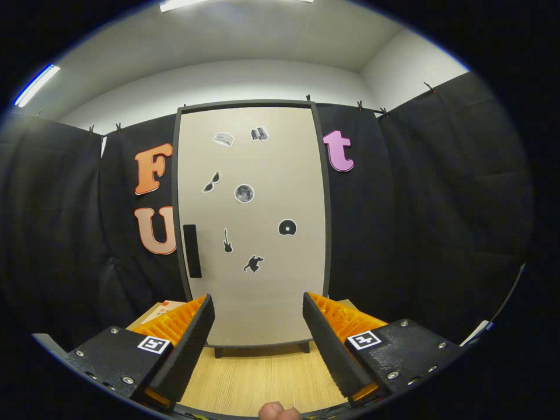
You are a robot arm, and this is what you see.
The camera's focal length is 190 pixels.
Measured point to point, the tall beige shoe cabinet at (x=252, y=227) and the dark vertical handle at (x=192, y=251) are 89 mm apart.
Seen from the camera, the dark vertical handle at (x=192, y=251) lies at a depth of 227 mm.
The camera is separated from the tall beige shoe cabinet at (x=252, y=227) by 240 mm.
